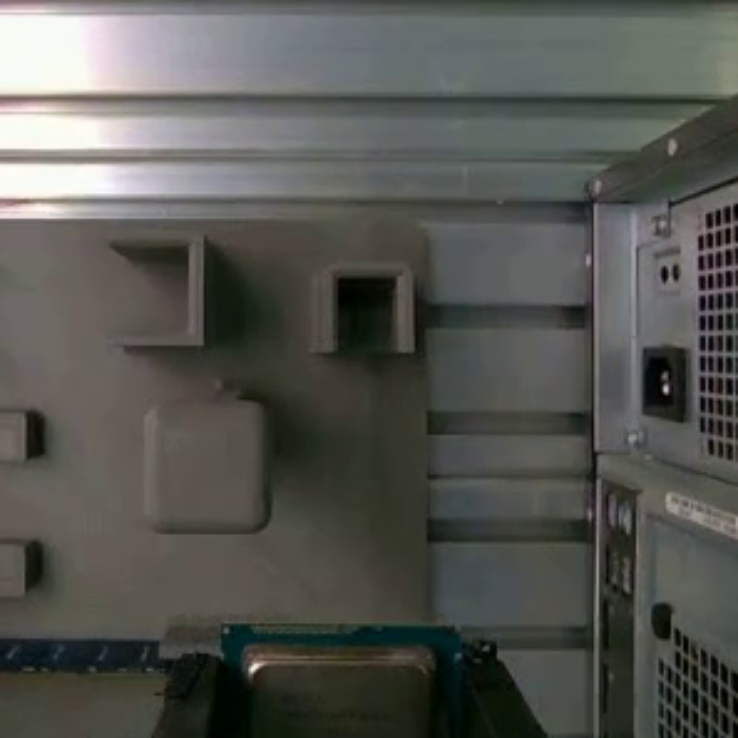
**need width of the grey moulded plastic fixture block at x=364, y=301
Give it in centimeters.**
My estimate is 3.3 cm.

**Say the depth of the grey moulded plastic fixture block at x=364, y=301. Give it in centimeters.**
It's 35.3 cm away.

